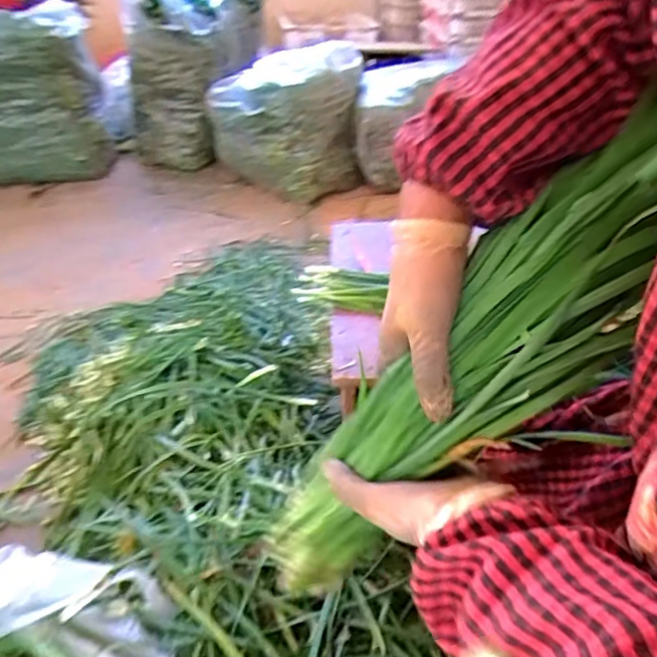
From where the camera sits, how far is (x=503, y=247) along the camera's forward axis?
37.6cm

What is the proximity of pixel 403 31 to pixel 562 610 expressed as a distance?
110.13 inches

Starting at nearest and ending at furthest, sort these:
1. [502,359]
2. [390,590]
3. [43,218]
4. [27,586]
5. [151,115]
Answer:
[502,359], [27,586], [390,590], [43,218], [151,115]

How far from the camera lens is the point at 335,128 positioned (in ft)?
5.888

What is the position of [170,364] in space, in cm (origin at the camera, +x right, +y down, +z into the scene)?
(-25.6, 6.0, 96.6)

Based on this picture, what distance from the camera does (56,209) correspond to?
69.74 inches

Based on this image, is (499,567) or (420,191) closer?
(499,567)

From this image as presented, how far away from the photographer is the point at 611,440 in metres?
0.381

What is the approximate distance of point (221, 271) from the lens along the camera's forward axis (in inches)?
59.37

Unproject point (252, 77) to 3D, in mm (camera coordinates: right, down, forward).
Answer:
(-212, -698, 1684)

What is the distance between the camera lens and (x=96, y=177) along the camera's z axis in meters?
2.029

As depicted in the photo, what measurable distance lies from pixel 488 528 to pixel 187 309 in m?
1.077

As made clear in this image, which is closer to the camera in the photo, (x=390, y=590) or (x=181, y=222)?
(x=390, y=590)

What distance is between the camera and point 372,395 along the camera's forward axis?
43.4 cm

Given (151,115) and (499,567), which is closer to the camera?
(499,567)

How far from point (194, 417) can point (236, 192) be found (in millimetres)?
1171

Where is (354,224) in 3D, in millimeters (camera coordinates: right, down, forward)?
(45, -176, 1019)

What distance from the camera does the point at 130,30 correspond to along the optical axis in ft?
6.121

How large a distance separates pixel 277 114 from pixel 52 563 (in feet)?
4.739

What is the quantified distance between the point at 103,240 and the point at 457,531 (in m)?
1.499

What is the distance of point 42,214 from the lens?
1.753 meters

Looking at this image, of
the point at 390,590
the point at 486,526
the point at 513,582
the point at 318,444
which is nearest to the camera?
the point at 513,582

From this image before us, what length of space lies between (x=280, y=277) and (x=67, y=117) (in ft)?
3.263
